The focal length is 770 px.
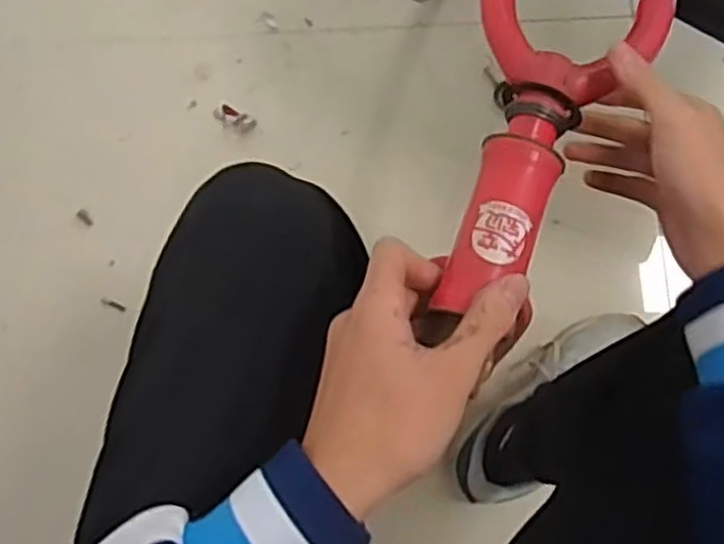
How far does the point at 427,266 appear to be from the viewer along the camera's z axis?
40.8 centimetres

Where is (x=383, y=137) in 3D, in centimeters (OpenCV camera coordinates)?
(3.1, -17.3, 96.7)

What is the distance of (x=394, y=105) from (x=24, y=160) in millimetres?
457

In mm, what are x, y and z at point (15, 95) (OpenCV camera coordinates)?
(-423, -228, 1018)

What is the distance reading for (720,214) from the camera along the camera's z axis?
1.222 feet

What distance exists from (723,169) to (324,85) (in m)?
0.672

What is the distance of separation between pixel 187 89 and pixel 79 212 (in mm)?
196

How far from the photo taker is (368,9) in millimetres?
983

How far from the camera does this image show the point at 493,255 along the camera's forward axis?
394 millimetres

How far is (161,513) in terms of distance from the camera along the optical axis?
36.8cm

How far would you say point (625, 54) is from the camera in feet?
1.314

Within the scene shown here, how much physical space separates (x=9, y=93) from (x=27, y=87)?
0.071 ft

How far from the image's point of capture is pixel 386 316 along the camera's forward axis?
36.8 cm

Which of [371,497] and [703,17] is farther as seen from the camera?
[703,17]

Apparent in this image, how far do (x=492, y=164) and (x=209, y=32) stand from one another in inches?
27.05

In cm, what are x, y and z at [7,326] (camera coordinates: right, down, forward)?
(-41.2, 5.4, 101.7)

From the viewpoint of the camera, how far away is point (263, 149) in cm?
97.9

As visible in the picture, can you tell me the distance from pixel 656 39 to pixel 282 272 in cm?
26.7

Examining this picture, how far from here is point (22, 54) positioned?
3.379 feet
